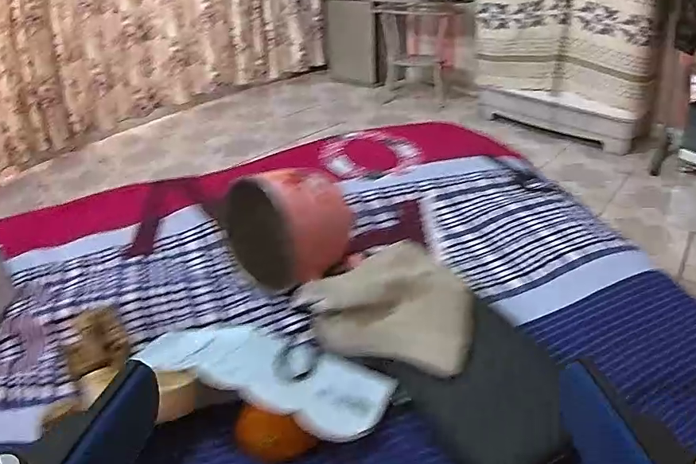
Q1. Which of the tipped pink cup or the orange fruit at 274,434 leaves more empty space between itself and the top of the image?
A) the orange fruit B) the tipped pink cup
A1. A) the orange fruit

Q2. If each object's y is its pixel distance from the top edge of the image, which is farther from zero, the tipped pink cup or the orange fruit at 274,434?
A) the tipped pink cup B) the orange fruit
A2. B) the orange fruit

